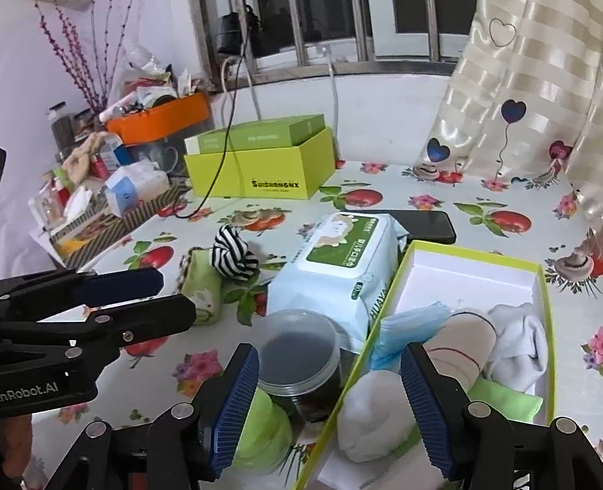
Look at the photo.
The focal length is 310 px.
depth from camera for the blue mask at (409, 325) 214 millimeters
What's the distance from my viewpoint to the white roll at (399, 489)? 129 millimeters
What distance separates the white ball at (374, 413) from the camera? 154 millimeters
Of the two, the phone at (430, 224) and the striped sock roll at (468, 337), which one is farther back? the phone
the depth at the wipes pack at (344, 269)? 260 millimeters
